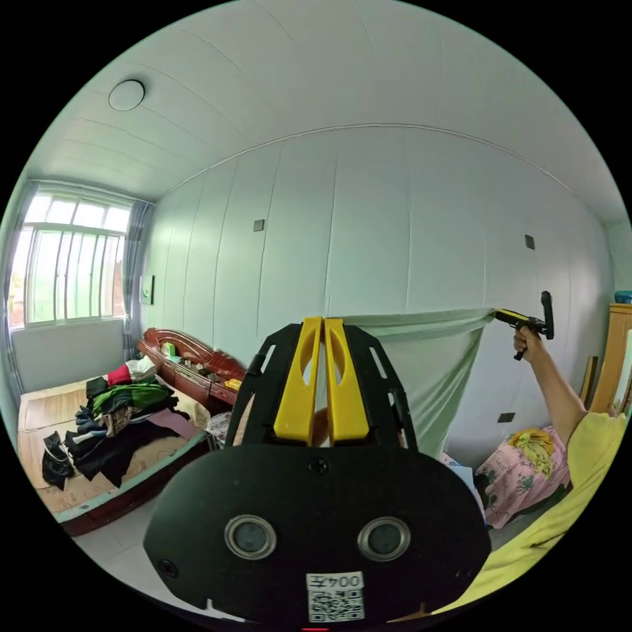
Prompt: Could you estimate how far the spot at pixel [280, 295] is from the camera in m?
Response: About 2.13 m.

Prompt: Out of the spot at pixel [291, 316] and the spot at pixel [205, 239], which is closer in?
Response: The spot at pixel [291, 316].

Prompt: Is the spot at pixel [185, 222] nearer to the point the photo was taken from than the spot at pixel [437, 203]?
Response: Nope.

